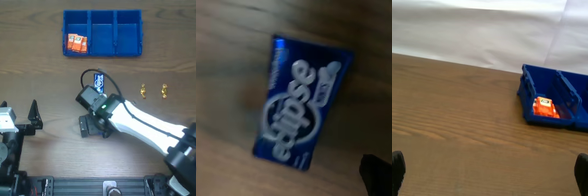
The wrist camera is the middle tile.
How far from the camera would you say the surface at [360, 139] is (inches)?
5 inches
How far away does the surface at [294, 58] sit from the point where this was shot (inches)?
4 inches
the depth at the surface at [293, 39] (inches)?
4 inches
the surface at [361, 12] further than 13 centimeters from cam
No
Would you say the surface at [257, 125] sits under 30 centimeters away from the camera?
Yes
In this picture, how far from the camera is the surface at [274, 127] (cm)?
11 centimeters
